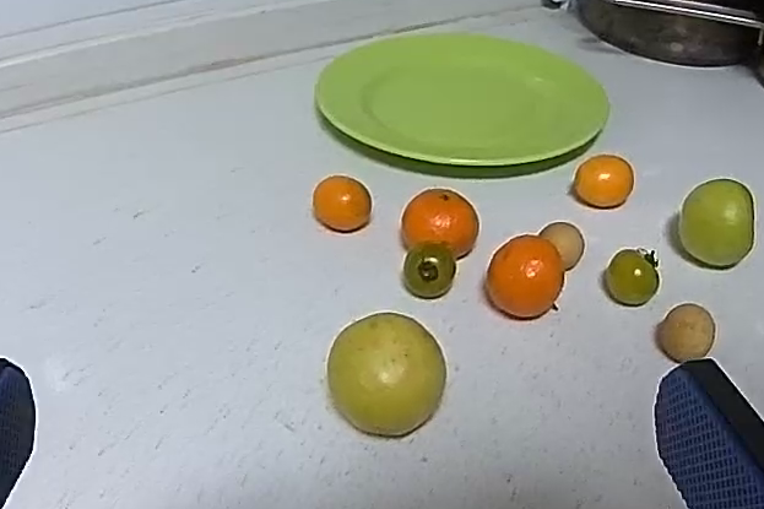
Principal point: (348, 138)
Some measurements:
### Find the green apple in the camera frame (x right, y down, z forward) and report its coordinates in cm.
[20.7, 4.1, 38.2]

